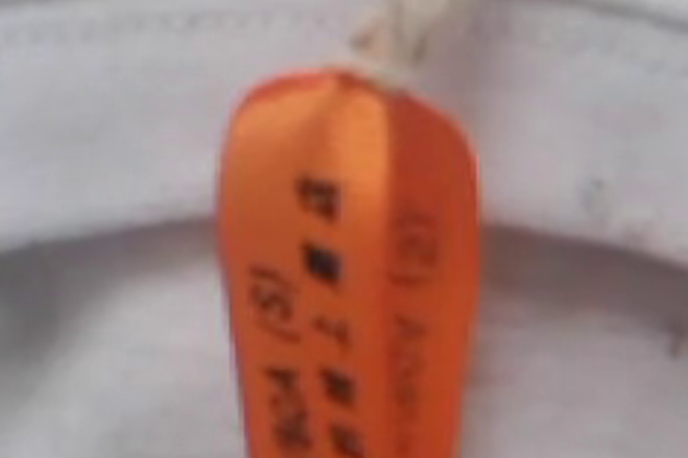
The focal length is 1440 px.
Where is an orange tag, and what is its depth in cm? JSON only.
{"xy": [351, 183], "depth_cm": 8.7}
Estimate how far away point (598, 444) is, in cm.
11.4
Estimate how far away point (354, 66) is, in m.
0.103
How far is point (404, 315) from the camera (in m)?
0.094
